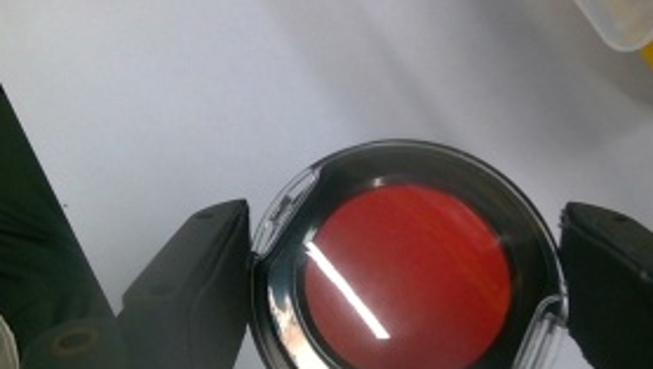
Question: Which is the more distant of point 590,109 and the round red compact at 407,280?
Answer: Point 590,109.

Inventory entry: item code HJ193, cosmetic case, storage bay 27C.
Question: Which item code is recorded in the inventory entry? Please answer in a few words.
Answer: Item code HJ193

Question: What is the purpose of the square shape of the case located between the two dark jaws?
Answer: The case is round, not square.

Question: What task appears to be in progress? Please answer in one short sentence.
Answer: A gripper appears to be grasping or releasing a round case.

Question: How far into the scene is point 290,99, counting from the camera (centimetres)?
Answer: About 27.2cm.

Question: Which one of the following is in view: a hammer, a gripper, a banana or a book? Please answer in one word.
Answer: Gripper

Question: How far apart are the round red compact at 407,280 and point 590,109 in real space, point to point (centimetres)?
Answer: About 20.3cm.

